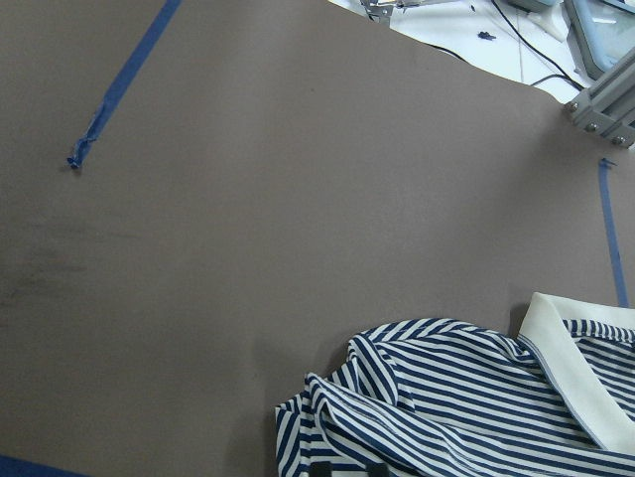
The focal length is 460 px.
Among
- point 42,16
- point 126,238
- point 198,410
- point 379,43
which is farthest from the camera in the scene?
point 379,43

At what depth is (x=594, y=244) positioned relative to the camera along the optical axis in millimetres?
377

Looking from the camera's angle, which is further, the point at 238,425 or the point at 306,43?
the point at 306,43

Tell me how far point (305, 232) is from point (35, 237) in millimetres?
150

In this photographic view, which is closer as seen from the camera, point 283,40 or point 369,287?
point 369,287

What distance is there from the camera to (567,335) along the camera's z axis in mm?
311

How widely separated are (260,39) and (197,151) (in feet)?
0.413

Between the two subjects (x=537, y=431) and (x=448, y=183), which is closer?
(x=537, y=431)

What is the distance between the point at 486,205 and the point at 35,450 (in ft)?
1.057

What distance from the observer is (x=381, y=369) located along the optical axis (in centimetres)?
25.3

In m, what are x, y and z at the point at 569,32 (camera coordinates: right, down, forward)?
(0.413, -0.343, 0.756)

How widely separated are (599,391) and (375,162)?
0.708 ft

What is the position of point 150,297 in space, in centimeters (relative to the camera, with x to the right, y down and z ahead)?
(-8.9, 3.0, 24.5)

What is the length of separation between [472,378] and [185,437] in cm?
17.0

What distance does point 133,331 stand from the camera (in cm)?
23.5

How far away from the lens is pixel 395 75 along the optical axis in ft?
1.300

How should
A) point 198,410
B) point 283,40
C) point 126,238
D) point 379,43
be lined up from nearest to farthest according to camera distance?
point 198,410 → point 126,238 → point 283,40 → point 379,43

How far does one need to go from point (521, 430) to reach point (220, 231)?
21.8 cm

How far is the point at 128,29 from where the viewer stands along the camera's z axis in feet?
1.071

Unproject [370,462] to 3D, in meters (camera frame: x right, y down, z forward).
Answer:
(0.026, 0.109, 0.227)

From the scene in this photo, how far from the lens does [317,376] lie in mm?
242

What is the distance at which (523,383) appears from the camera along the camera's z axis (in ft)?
0.955

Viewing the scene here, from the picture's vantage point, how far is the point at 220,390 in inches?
9.25
